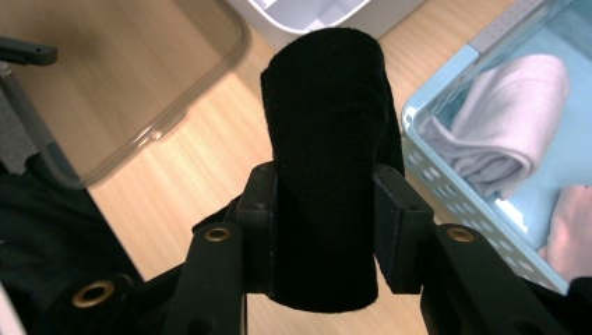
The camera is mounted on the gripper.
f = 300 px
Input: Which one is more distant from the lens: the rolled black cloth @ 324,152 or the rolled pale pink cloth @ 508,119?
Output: The rolled pale pink cloth
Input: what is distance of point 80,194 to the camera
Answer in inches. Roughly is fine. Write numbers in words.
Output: Twelve inches
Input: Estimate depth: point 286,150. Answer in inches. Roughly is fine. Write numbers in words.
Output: Four inches
